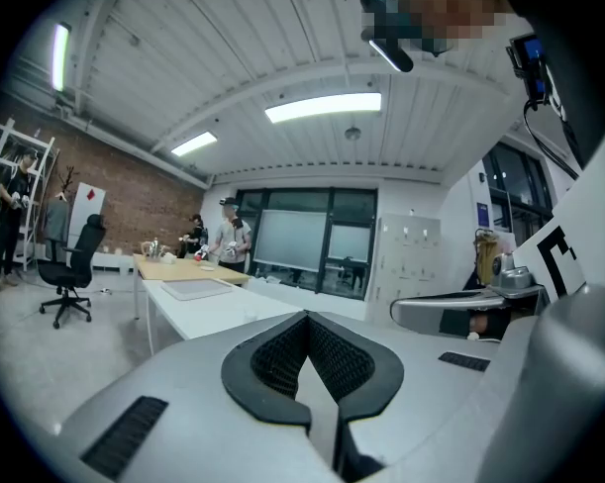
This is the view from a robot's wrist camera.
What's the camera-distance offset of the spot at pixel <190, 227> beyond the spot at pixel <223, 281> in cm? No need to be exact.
252

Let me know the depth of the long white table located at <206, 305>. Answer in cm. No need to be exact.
62

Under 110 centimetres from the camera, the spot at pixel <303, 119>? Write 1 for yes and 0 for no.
0

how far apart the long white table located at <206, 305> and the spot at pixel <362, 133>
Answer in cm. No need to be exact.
251

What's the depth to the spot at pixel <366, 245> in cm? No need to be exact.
270

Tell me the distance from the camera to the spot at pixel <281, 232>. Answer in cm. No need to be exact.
329

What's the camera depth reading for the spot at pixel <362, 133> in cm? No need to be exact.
173

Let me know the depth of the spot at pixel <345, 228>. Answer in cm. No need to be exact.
288

